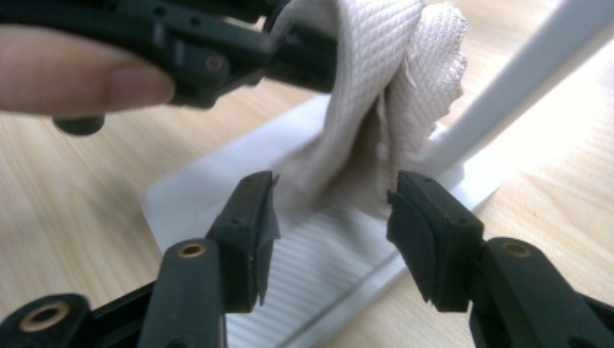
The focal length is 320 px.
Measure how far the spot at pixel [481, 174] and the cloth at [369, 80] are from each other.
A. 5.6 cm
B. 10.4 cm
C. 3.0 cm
B.

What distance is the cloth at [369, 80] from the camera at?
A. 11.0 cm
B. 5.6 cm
A.

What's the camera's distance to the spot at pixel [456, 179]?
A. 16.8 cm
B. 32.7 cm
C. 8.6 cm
A.

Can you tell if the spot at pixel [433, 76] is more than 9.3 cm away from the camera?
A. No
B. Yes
B.

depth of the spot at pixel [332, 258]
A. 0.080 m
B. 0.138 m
B.

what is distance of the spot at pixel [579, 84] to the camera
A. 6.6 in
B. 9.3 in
B.

